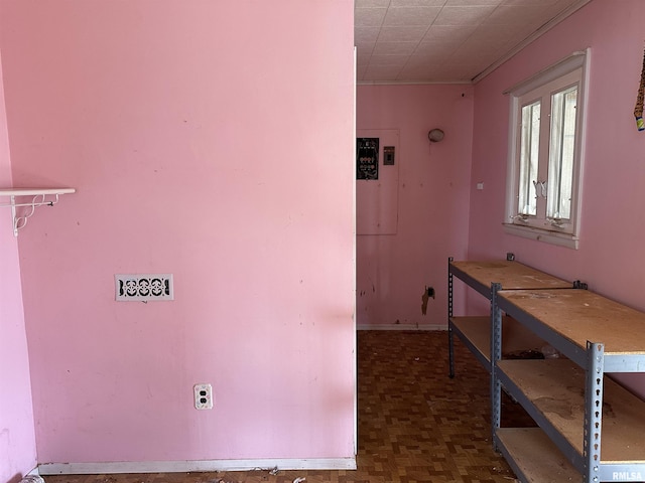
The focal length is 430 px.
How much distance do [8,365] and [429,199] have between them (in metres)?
3.58

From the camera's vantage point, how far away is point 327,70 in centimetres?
203

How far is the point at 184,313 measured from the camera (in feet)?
7.07

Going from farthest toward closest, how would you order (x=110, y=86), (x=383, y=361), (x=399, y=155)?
(x=399, y=155) → (x=383, y=361) → (x=110, y=86)

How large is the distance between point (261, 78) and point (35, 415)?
2060 millimetres

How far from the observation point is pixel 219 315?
2.15m

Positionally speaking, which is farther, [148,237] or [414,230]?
[414,230]

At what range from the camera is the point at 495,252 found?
3689mm

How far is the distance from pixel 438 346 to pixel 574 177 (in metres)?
2.03

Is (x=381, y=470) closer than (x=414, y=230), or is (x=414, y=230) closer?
(x=381, y=470)

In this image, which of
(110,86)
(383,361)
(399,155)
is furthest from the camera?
(399,155)

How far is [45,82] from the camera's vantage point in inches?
79.8

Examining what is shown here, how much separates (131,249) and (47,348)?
682 millimetres

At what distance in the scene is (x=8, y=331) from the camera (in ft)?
6.70

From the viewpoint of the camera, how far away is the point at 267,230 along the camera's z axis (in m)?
2.12

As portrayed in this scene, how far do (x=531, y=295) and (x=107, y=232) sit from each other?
2.16 m

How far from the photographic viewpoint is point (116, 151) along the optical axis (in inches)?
81.6

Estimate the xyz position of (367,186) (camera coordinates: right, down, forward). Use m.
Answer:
(0.45, -0.55, 4.29)

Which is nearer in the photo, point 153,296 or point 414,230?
point 153,296

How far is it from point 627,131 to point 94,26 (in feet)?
8.44

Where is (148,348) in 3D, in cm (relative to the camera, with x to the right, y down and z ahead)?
(-89, 55, 217)

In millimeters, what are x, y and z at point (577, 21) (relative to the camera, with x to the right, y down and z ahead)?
(1455, -1254, 2428)

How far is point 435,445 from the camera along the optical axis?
2.40 metres
